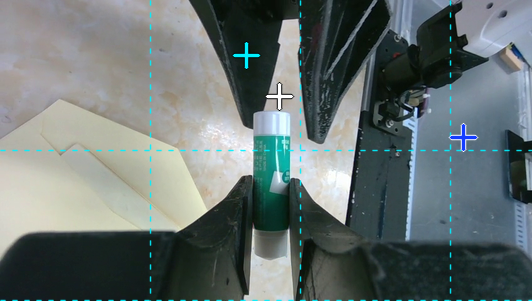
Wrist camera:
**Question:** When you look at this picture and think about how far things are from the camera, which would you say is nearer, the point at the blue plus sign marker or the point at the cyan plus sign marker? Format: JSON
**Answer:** {"estimate": "point at the cyan plus sign marker"}

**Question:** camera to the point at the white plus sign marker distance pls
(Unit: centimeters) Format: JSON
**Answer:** {"estimate_cm": 37.5}

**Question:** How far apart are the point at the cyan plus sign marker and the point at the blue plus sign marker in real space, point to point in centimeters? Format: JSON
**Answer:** {"estimate_cm": 57.6}

